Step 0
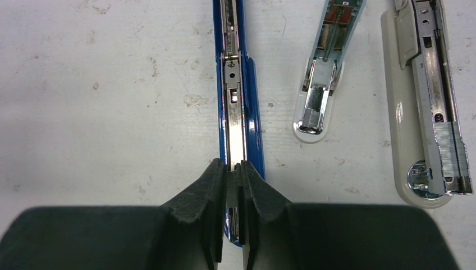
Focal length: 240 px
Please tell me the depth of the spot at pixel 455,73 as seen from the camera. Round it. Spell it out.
seven inches
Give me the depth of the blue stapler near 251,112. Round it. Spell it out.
seven inches
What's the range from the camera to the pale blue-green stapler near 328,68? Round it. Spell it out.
seven inches
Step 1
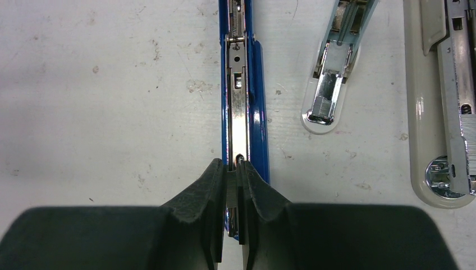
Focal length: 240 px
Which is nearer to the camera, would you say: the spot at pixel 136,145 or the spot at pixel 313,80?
the spot at pixel 313,80
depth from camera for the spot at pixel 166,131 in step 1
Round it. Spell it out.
eight inches
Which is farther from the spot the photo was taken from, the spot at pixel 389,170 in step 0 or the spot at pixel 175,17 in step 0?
the spot at pixel 175,17 in step 0
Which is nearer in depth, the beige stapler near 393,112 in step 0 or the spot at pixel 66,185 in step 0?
the beige stapler near 393,112 in step 0
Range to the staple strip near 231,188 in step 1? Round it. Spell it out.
six inches
